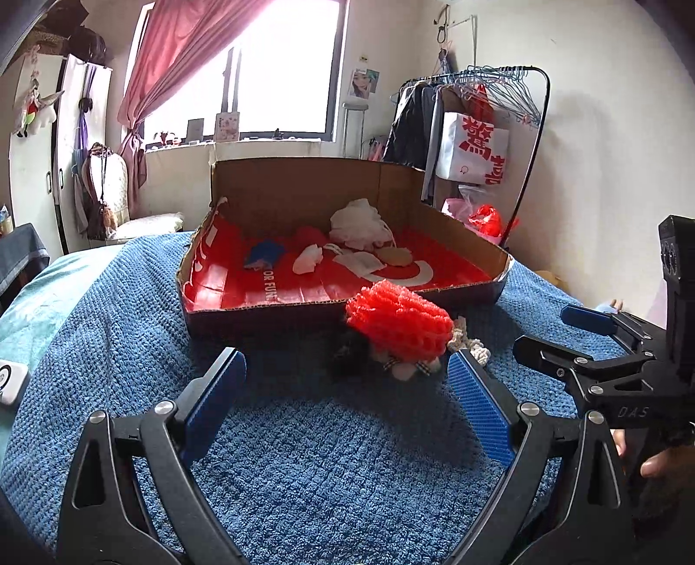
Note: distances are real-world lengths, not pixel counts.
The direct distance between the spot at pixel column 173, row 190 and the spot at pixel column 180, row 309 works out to 74.5 in.
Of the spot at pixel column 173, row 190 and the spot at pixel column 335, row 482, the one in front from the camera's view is the spot at pixel column 335, row 482.
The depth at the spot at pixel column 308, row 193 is 16.9 in.
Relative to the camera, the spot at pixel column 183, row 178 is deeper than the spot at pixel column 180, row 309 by 54.0 in.
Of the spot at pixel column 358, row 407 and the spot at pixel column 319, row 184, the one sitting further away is the spot at pixel column 319, row 184.
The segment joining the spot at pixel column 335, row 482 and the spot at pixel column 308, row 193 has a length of 15.9 in.
